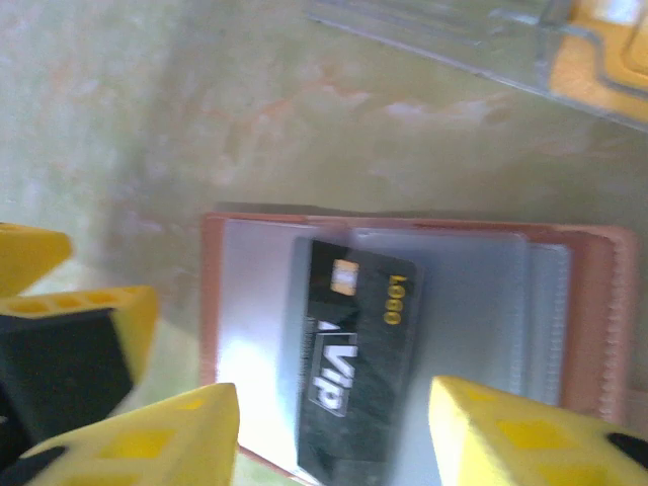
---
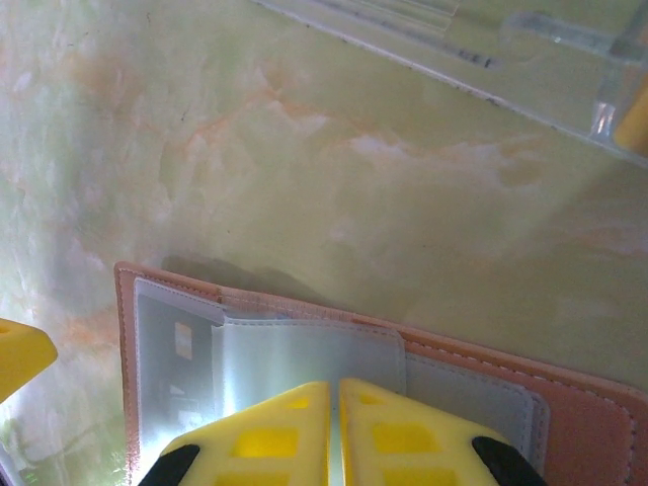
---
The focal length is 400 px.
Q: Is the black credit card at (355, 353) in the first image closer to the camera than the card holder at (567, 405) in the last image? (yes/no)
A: no
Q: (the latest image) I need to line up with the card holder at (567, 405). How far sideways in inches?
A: right 1.6 inches
